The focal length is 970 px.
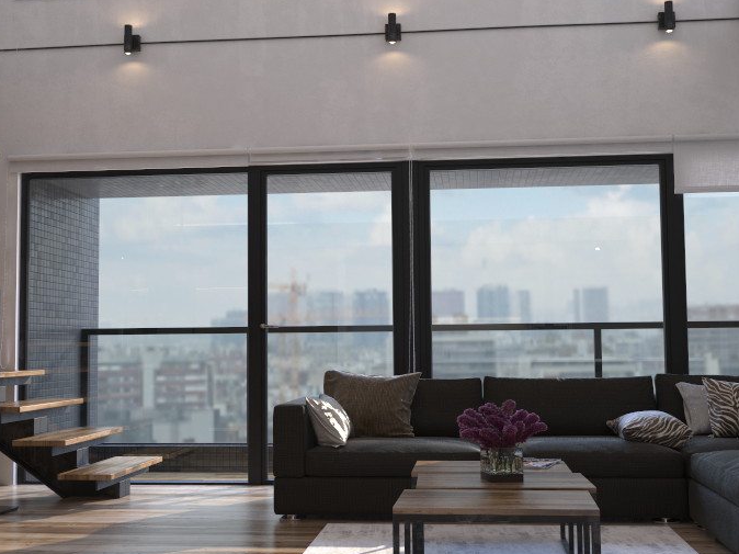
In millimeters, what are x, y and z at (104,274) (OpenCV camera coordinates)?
(-1739, -14, 6397)

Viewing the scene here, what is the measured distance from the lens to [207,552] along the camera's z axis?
4149 mm

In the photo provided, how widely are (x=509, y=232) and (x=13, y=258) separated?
324 centimetres

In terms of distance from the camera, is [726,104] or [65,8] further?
[65,8]

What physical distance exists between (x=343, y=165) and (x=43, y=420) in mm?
2435

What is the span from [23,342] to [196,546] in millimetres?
2726

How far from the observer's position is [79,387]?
6360mm

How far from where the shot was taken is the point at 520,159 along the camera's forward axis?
6.14m

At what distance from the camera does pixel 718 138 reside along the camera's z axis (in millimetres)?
5931

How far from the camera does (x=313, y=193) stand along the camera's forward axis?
20.7ft

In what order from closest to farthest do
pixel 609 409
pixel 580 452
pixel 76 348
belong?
pixel 580 452, pixel 609 409, pixel 76 348

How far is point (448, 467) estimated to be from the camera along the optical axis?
13.5ft

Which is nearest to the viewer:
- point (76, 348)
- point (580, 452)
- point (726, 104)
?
point (580, 452)

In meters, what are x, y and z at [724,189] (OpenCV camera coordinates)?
(2.17, -0.54, 5.93)

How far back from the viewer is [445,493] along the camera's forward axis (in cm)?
340

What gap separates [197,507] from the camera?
5.33 metres

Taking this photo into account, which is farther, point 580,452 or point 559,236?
point 559,236

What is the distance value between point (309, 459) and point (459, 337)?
64.0 inches

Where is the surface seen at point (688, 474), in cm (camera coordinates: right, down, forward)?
(154, 96, 470)

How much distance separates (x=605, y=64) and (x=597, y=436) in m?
2.34

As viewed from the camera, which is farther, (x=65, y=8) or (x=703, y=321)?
(x=65, y=8)

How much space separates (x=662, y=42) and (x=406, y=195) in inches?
73.0

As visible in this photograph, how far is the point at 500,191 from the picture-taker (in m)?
6.17
